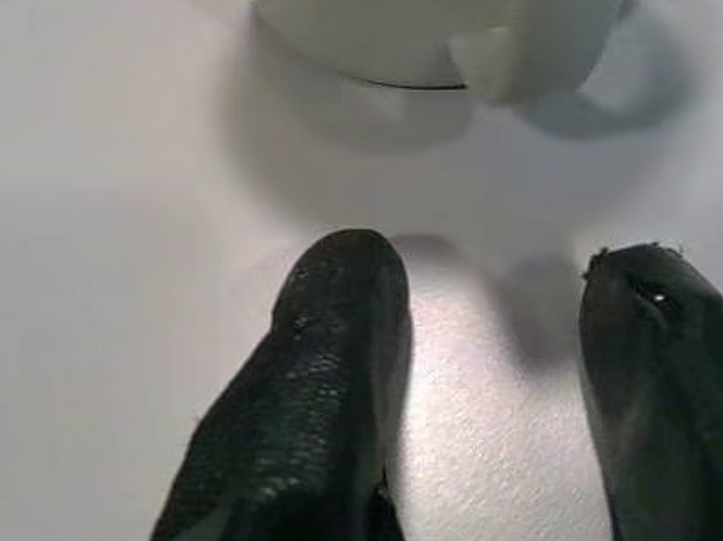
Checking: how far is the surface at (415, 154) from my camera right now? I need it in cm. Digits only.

12.3

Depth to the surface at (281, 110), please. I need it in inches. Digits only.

5.1

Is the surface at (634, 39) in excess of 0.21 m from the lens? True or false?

false

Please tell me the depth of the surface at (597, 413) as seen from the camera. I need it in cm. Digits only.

7.7

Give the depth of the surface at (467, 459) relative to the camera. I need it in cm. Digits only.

9.6

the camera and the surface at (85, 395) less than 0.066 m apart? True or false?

false

